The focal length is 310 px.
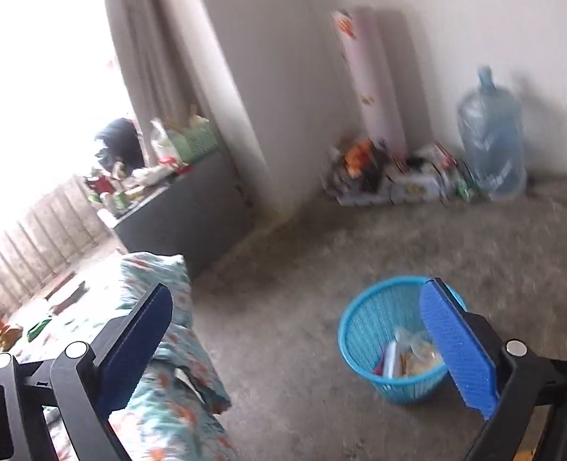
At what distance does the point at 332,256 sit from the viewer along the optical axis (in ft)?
3.719

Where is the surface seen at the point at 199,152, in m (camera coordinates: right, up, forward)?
(-0.375, 0.342, 1.303)

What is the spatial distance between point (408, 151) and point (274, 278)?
0.866 metres

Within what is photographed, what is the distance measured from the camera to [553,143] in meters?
0.859

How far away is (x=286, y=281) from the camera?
111.5cm

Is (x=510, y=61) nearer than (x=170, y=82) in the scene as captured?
Yes

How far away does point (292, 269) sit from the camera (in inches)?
45.65

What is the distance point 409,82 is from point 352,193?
1.946 feet

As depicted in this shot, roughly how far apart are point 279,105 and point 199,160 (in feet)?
1.421

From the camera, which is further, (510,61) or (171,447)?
(510,61)

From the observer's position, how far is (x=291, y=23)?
1.241 m

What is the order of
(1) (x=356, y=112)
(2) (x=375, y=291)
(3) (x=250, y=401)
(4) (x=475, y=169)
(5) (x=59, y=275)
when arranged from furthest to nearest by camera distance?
(5) (x=59, y=275) → (1) (x=356, y=112) → (4) (x=475, y=169) → (3) (x=250, y=401) → (2) (x=375, y=291)

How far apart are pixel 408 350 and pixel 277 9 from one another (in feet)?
4.785

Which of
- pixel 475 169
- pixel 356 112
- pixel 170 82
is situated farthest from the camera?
pixel 356 112

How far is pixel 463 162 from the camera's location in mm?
1095

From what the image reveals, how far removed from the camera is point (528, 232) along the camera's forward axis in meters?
0.795

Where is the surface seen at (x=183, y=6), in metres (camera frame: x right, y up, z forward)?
(-0.461, 0.975, 1.044)

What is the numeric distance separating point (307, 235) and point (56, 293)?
0.992 m

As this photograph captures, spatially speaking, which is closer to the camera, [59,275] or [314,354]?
[314,354]

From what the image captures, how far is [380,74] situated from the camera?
112.9 centimetres

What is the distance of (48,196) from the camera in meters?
1.878

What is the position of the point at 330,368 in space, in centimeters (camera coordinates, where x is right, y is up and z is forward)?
(12.2, -36.9, 75.5)

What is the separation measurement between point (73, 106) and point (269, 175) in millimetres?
1774
